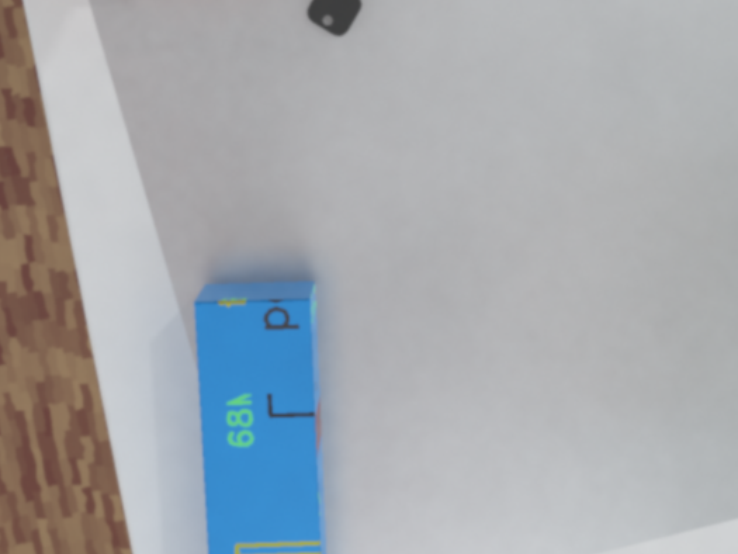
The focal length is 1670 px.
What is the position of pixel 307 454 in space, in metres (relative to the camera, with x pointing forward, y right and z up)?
(0.663, -0.025, -0.071)

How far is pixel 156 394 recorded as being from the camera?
70.1 cm

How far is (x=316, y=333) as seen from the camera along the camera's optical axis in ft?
2.266

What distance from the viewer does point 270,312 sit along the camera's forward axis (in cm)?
65.3

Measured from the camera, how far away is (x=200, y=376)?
2.159 ft

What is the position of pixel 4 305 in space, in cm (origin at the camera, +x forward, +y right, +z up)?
(162.8, -35.2, -2.8)

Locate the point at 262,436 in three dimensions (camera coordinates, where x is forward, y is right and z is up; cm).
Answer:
(66.2, -4.2, -6.3)

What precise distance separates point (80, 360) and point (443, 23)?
1.032 m

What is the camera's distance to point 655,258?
685 mm

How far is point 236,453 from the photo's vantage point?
0.663m

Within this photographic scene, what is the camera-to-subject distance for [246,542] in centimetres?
67.0

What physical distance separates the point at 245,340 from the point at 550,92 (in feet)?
0.520

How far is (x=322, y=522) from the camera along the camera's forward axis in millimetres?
689

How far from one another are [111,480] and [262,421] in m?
1.029

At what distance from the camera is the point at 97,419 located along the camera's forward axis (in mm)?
1647
